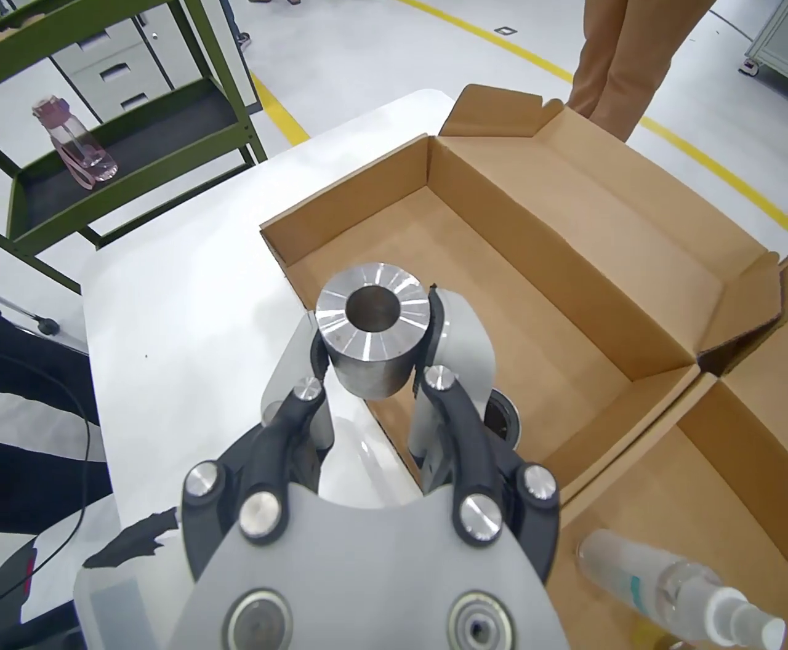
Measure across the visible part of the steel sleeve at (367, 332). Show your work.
Physical size ≈ 4.0 cm
Opposite edges: (327, 349), (429, 308)
Size in pixels = √((429 - 327)² + (349 - 308)²) = 110 px
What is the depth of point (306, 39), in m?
1.95
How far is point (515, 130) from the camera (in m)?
0.37
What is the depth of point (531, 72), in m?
1.54
